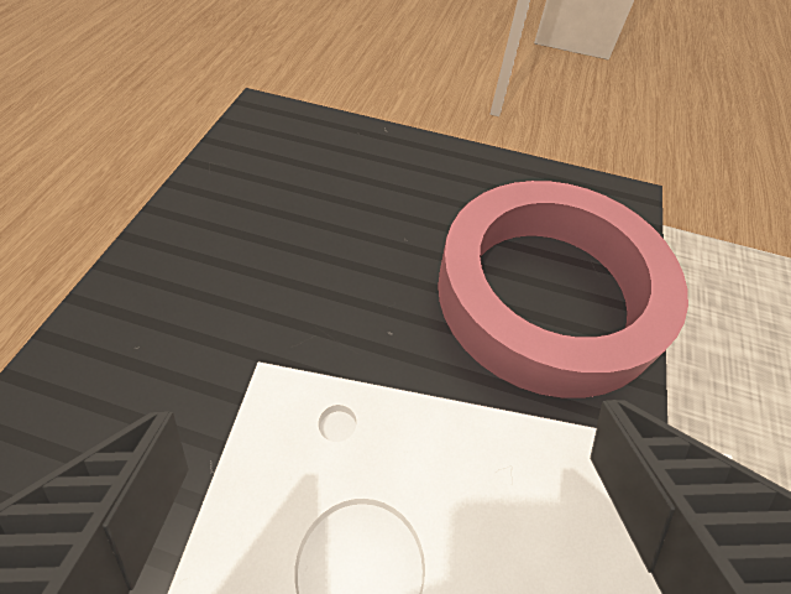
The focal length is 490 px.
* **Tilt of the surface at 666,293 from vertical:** 90 deg
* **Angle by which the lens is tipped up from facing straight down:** 35 deg
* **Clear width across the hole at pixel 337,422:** 1.4 centimetres
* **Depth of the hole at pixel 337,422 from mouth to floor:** 0.7 centimetres
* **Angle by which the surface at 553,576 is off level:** 0 deg
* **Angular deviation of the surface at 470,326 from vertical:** 1 deg
